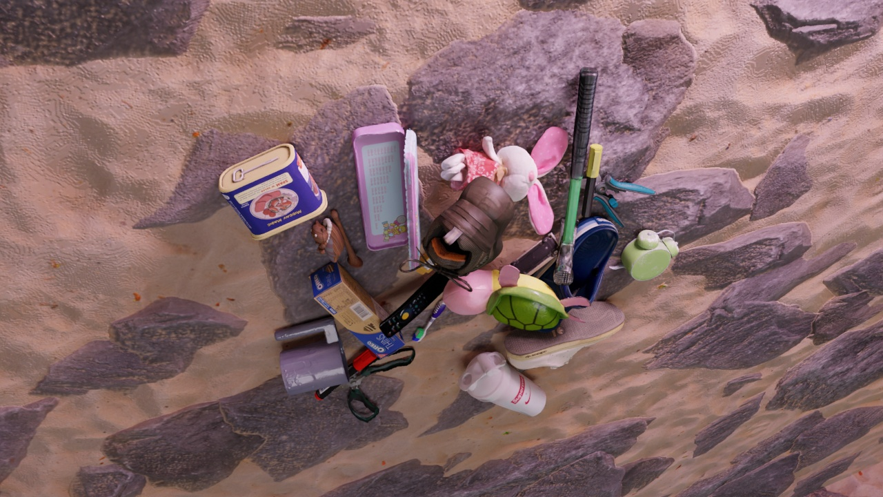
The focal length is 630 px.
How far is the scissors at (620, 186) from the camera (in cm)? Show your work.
Edges: (581, 216), (654, 191)
True size parallel to the image plane ≈ 12.8 cm
Apparent size = √((654 - 581)² + (216 - 191)²) = 77 px
Distance from the camera = focal length × true size / apparent size = 630 × 12.8 / 77 = 104.7 cm
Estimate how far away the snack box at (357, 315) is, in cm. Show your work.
Edges: (314, 271), (395, 352)
True size parallel to the image plane ≈ 19.0 cm
Apparent size = √((395 - 314)² + (352 - 271)²) = 115 px
Distance from the camera = focal length × true size / apparent size = 630 × 19.0 / 115 = 104.1 cm
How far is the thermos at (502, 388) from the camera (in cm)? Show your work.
Edges: (467, 365), (543, 409)
True size parallel to the image plane ≈ 17.8 cm
Apparent size = √((543 - 467)² + (409 - 365)²) = 88 px
Distance from the camera = focal length × true size / apparent size = 630 × 17.8 / 88 = 127.4 cm
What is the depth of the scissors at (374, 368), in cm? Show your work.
Edges: (408, 346), (359, 420)
True size parallel to the image plane ≈ 17.2 cm
Apparent size = √((408 - 359)² + (420 - 346)²) = 89 px
Distance from the camera = focal length × true size / apparent size = 630 × 17.2 / 89 = 121.8 cm
